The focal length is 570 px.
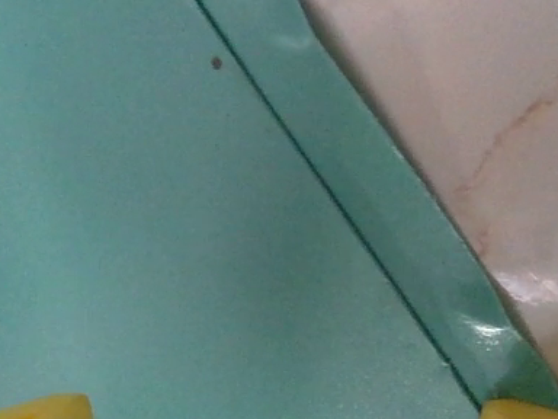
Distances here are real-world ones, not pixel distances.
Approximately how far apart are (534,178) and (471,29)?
1.9cm

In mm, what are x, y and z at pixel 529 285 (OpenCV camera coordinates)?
(32, 10, 73)

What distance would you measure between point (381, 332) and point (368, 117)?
0.036 metres

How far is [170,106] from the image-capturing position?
0.300 feet

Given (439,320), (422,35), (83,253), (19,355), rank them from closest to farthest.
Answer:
(422,35) < (439,320) < (83,253) < (19,355)

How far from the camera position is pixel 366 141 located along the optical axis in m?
0.076

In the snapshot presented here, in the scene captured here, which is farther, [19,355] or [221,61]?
[19,355]

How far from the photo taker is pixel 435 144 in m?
0.070

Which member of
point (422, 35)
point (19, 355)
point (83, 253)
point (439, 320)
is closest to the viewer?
point (422, 35)

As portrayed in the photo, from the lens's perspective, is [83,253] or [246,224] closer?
[246,224]

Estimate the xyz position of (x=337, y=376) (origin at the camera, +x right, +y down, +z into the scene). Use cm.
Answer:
(1.1, 3.0, 10.2)

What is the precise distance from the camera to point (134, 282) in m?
0.121

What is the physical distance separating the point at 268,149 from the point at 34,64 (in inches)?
2.04

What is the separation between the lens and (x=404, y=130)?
72 millimetres

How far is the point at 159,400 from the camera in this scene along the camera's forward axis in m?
0.141

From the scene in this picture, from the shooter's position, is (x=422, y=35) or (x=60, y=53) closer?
(x=422, y=35)

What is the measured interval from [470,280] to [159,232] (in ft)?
0.188

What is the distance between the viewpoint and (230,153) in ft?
0.292

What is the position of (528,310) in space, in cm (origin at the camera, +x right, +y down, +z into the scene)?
(3.3, 1.3, 7.5)

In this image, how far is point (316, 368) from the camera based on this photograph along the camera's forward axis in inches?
4.09

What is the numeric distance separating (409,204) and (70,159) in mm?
69

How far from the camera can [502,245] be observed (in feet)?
0.237

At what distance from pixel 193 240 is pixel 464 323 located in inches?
1.91
